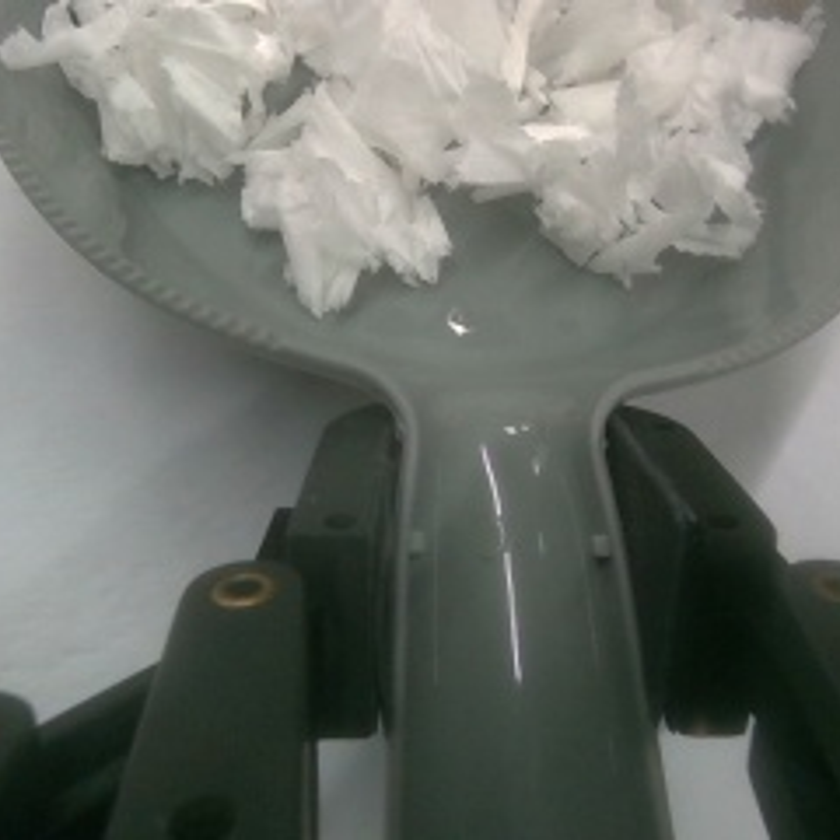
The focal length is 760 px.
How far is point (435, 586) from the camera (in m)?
0.087
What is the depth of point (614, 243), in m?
0.144
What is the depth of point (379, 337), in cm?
13.6
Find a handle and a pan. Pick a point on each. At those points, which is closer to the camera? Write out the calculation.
Handle: at (516, 708), depth ≈ 7.9 cm
Pan: at (502, 355), depth ≈ 13.8 cm
Depths: 7.9 < 13.8
Closer: handle
